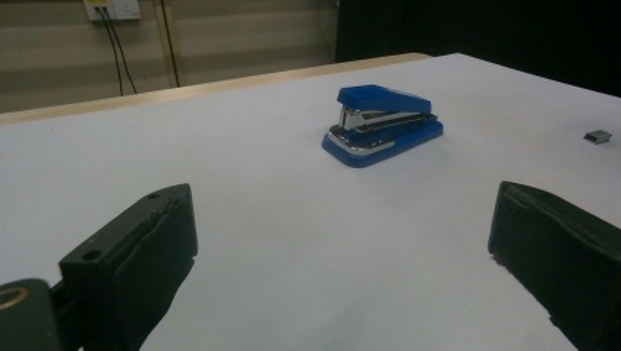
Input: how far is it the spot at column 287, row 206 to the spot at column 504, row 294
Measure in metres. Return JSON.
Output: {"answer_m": 0.150}
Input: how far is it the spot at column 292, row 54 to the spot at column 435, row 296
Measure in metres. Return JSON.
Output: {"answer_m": 1.697}
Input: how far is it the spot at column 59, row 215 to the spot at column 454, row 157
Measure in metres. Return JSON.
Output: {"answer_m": 0.331}
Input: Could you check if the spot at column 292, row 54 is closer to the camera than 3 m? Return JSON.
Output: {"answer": true}
